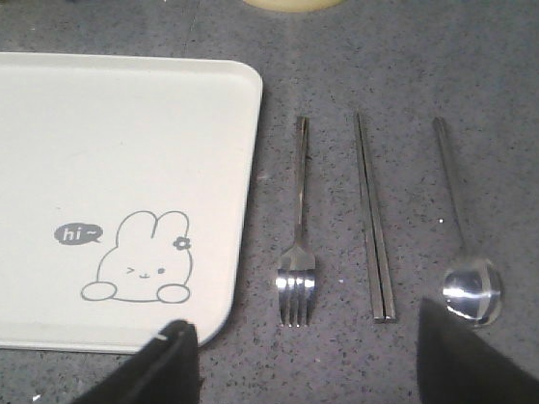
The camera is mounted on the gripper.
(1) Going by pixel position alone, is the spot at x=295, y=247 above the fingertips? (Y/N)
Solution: Y
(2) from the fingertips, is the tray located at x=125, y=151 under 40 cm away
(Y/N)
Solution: Y
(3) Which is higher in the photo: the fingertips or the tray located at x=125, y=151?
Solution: the tray located at x=125, y=151
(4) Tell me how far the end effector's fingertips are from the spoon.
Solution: approximately 21.7 cm
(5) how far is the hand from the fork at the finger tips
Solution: approximately 18.8 cm
